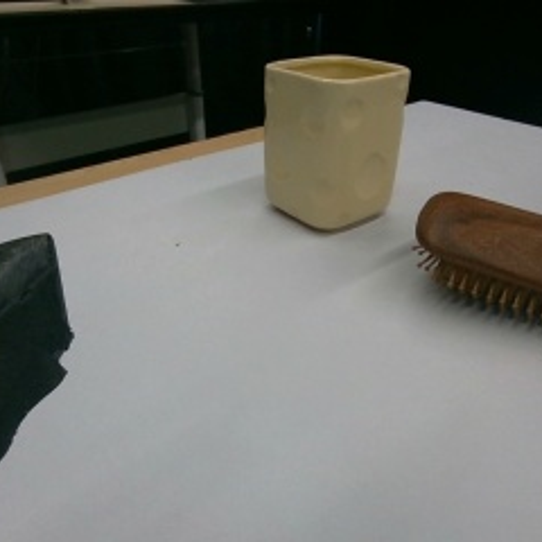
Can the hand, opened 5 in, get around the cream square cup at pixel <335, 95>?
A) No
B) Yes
B)
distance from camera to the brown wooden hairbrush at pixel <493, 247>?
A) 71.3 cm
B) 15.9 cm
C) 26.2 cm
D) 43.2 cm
C)
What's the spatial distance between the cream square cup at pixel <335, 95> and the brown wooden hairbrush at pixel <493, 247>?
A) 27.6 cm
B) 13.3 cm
B)
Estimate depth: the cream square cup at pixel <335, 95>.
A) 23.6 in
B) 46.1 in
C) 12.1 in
C)
